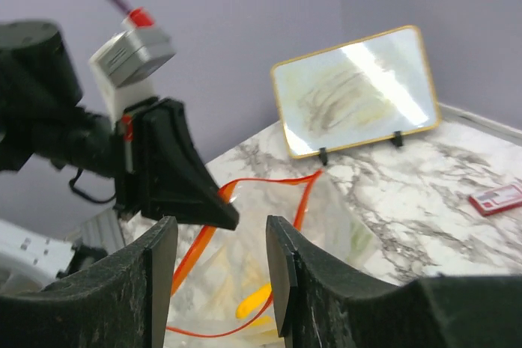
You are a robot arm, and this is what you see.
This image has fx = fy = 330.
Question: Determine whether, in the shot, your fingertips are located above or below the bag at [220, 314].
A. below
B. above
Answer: B. above

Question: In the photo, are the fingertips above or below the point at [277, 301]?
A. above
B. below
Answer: A. above

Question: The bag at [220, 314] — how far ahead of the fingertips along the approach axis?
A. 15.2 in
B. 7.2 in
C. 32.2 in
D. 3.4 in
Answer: D. 3.4 in

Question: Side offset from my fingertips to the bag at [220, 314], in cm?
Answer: 1.9 cm to the left

